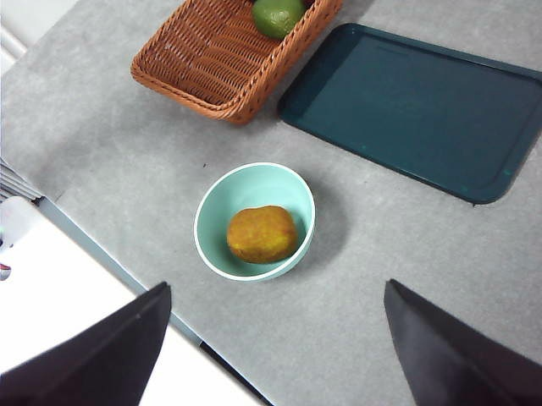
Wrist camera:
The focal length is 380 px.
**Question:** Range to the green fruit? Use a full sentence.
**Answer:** From where the picture was taken, the green fruit is about 46.5 centimetres away.

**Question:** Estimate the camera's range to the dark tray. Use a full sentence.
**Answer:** The distance between the lens and the dark tray is 42.0 centimetres.

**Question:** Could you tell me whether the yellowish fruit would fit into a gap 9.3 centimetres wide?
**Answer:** Yes.

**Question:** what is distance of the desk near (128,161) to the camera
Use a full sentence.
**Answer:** Looking through the camera, the desk is about 50.9 centimetres away.

